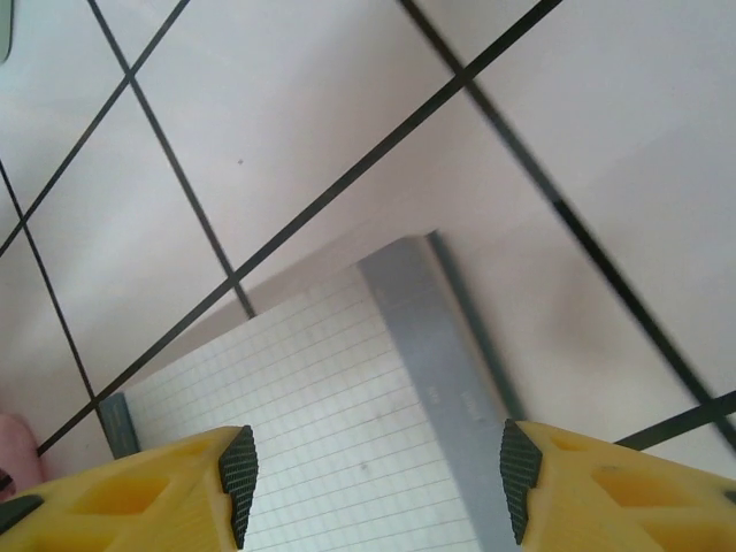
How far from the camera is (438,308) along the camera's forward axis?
0.127 m

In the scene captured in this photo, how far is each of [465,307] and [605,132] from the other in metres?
0.055

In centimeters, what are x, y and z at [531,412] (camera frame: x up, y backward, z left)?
(-3.4, -11.6, -4.2)

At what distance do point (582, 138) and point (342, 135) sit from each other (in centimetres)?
6.8

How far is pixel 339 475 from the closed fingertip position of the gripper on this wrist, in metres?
0.057

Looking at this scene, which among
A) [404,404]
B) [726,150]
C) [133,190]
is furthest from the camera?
[133,190]

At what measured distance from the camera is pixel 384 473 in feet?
0.444

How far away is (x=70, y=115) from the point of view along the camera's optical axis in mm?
203

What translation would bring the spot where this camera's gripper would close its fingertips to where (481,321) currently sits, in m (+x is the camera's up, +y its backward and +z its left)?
(0.024, -0.029, -0.028)

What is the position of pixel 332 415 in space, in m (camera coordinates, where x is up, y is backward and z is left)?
(-0.043, -0.143, 0.011)

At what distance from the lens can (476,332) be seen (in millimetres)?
122

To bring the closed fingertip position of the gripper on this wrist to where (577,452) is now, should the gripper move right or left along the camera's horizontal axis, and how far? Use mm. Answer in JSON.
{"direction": "right", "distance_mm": 32}

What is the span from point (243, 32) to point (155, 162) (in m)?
0.061

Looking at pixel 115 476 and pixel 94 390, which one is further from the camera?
pixel 94 390

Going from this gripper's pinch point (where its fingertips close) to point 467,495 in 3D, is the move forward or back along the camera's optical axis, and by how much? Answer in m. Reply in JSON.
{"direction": "forward", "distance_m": 0.031}

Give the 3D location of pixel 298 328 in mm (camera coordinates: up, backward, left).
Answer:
(-15, -149, 23)

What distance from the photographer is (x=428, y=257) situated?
12.8 centimetres

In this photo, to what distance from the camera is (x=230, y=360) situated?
0.163 m

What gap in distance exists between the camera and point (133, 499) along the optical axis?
0.072 metres

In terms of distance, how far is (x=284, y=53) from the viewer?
149 millimetres

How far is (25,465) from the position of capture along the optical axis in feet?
0.701

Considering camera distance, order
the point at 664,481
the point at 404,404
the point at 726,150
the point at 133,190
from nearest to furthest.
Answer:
1. the point at 664,481
2. the point at 726,150
3. the point at 404,404
4. the point at 133,190

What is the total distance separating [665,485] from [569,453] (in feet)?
0.043

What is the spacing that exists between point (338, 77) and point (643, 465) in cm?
12.6

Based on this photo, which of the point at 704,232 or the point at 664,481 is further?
the point at 704,232

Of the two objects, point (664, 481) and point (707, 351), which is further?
point (707, 351)

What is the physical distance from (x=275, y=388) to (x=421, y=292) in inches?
2.44
